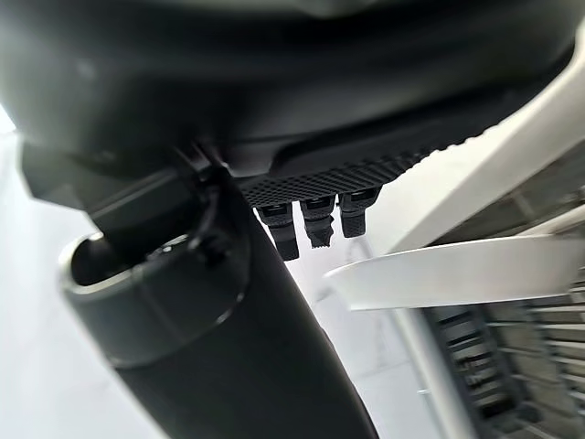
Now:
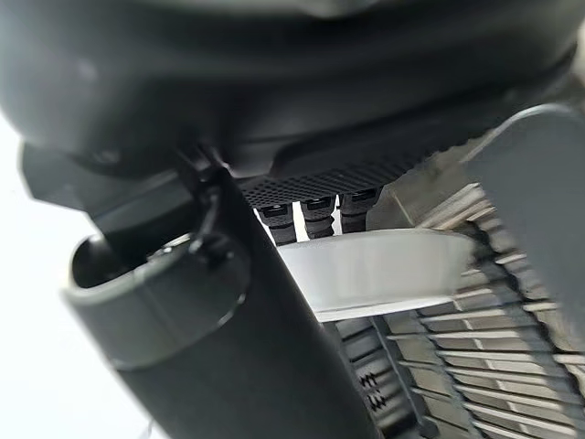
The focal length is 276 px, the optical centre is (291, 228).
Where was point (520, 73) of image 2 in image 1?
on the gripper
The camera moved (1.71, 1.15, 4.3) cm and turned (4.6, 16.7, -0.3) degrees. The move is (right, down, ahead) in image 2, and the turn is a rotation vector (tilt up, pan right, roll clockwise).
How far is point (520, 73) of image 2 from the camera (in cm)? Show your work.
In image 1: it moves with the camera, so can't triangulate
Depth ≈ 5.6 cm
